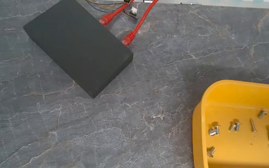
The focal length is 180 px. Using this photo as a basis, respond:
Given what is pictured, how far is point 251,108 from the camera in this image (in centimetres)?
32.0

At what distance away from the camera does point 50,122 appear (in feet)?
0.93

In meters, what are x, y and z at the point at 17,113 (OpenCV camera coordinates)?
(-0.181, 0.044, 0.283)

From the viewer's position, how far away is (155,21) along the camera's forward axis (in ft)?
1.26

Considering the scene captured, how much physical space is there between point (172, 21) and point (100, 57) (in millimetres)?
179

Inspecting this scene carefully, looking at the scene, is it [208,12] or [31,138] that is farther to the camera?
[208,12]

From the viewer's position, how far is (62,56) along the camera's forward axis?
0.985 feet

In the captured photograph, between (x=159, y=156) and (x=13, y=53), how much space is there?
0.30 meters

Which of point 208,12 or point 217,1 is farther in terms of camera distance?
point 217,1

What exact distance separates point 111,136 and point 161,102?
0.10 m

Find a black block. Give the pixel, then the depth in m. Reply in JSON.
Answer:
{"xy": [77, 43], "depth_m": 0.312}

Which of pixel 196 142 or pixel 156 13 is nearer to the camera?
pixel 196 142

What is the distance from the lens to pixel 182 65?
13.73 inches

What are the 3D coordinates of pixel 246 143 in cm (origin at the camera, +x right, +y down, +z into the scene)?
(20.0, 10.0, 29.5)

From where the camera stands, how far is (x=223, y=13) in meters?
0.41

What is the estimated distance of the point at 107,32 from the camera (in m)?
0.33

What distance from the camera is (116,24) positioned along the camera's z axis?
1.210 ft

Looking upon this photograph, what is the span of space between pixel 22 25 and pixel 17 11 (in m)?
0.03
